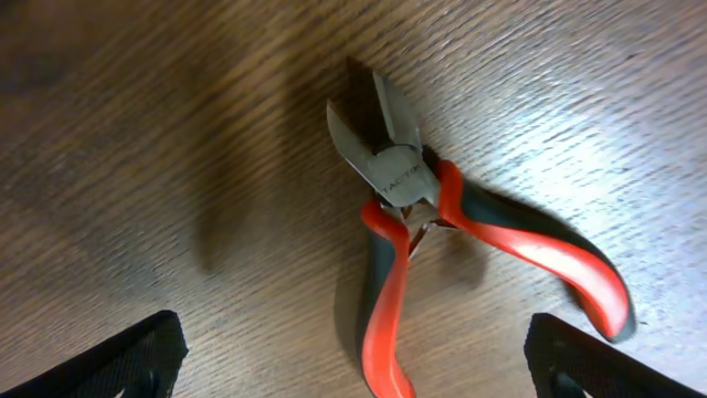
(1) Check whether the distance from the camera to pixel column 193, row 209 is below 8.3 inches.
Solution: yep
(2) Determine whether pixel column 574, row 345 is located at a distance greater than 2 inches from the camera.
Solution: yep
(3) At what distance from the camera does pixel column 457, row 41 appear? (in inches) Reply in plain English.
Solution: 3.0 inches or so.
